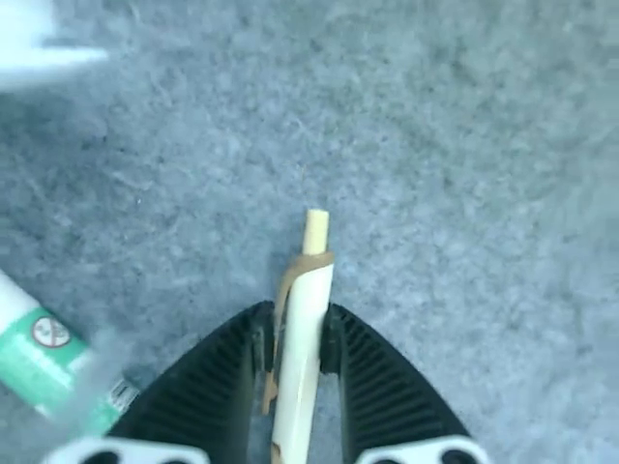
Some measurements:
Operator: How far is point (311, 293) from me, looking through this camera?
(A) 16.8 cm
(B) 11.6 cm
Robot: (B)
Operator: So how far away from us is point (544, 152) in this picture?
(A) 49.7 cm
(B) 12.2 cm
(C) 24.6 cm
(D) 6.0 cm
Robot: (B)
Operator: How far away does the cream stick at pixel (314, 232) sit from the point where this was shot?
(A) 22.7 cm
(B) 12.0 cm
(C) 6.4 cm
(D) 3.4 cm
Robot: (B)
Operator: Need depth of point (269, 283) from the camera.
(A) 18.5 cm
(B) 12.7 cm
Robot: (B)
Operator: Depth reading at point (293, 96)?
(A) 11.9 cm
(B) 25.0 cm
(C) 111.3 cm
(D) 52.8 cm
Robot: (A)
